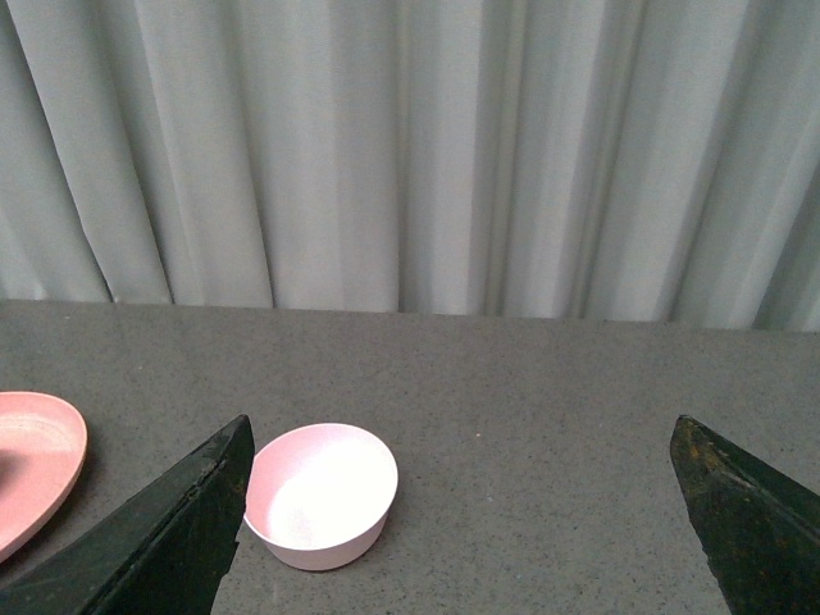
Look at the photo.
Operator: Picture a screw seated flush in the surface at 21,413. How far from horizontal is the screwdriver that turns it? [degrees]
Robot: 54
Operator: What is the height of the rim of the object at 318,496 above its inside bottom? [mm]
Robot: 47
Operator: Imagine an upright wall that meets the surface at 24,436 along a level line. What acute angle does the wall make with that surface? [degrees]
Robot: 82
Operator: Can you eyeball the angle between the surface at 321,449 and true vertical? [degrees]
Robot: 22
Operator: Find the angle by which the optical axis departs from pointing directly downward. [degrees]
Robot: 60
